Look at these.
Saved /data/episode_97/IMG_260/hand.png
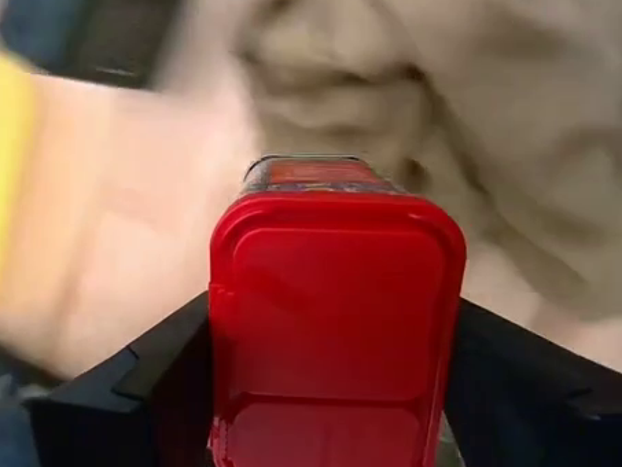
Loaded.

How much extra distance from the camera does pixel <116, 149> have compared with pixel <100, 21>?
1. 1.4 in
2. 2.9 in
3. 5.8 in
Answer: 2
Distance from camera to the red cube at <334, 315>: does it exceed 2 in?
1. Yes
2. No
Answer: 1
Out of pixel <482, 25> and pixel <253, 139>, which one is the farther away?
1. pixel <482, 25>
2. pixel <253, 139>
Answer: 2
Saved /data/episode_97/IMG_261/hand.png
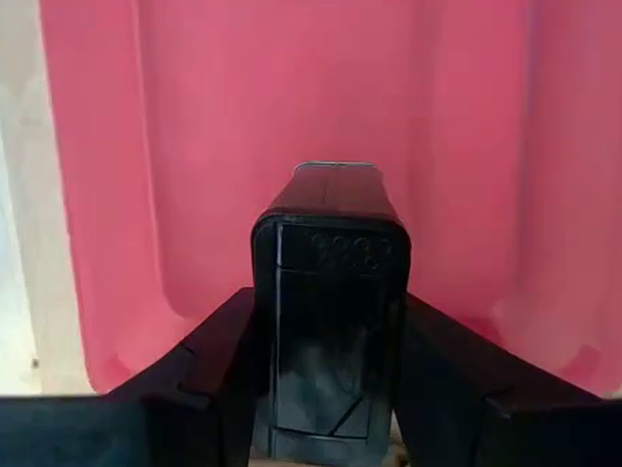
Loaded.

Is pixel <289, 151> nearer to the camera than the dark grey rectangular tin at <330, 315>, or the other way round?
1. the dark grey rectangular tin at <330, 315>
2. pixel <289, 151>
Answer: 1
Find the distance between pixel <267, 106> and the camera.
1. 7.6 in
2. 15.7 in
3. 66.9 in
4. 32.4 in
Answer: 1
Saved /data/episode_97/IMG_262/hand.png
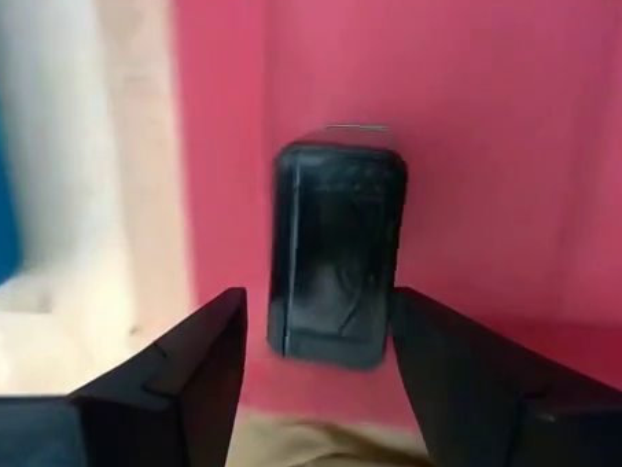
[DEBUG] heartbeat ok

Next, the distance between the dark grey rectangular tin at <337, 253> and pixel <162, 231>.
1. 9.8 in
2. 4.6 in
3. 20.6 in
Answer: 2
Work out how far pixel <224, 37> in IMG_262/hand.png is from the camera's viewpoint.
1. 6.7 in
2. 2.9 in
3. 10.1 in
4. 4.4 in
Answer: 1
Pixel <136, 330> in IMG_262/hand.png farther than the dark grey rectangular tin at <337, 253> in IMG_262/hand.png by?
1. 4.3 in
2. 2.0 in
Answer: 1
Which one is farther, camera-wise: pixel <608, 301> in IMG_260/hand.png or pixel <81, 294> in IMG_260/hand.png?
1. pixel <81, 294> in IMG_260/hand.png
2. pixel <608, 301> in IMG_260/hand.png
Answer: 1
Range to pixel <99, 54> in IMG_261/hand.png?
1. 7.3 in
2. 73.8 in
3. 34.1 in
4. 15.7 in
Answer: 1
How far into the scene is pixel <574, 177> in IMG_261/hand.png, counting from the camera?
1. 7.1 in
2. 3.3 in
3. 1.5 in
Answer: 1
